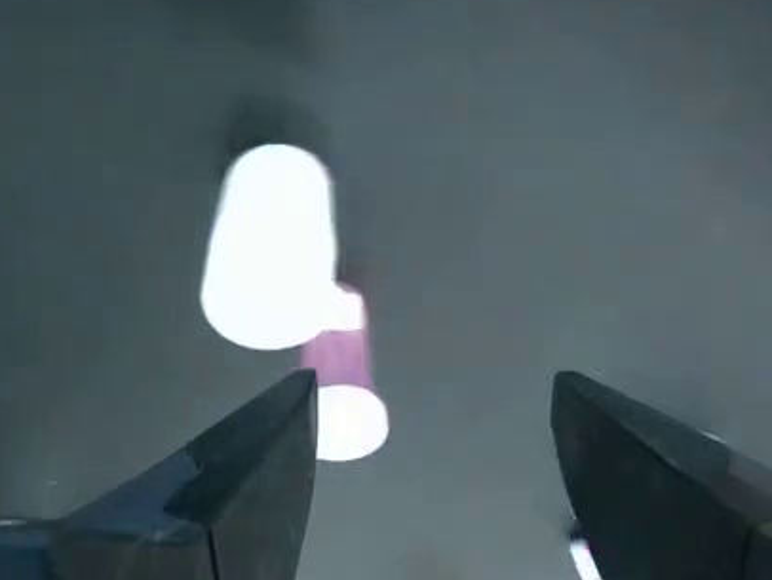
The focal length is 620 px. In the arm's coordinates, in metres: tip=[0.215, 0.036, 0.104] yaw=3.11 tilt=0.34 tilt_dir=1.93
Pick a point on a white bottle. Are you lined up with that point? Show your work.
White bottle: pixel (267, 244)
Where the gripper would land: (368, 135)
Error right in the picture ~ -0.033 m
Error up in the picture ~ -0.008 m
Picture right, in the arm's axes = (cos(yaw), sin(yaw)) = (cos(3.11), sin(3.11)) = (-1.000, 0.032)
Picture up, in the arm's axes = (-sin(yaw), cos(yaw)) = (-0.032, -1.000)
Move = error right * picture right + error up * picture up = -0.033 * (-1.000, 0.032) + (-0.008) * (-0.032, -1.000) = (0.033, 0.007) m
New position = tip + move = (0.215, 0.036) + (0.033, 0.007) = (0.248, 0.043) m
Distance to move = sqrt(0.033**2 + 0.007**2) = 0.034 m
Lined up (within 0.02 m)? 0.034 >= 0.02, so no
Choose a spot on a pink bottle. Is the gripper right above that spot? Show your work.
Pink bottle: pixel (337, 388)
Where the gripper would land: (368, 135)
Error right in the picture ~ -0.017 m
Error up in the picture ~ -0.051 m
Picture right, in the arm's axes = (cos(yaw), sin(yaw)) = (cos(3.11), sin(3.11)) = (-1.000, 0.032)
Picture up, in the arm's axes = (-sin(yaw), cos(yaw)) = (-0.032, -1.000)
Move = error right * picture right + error up * picture up = -0.017 * (-1.000, 0.032) + (-0.051) * (-0.032, -1.000) = (0.019, 0.050) m
New position = tip + move = (0.215, 0.036) + (0.019, 0.050) = (0.234, 0.086) m
Distance to move = sqrt(0.019**2 + 0.050**2) = 0.053 m
Lined up (within 0.02 m)? 0.053 >= 0.02, so no
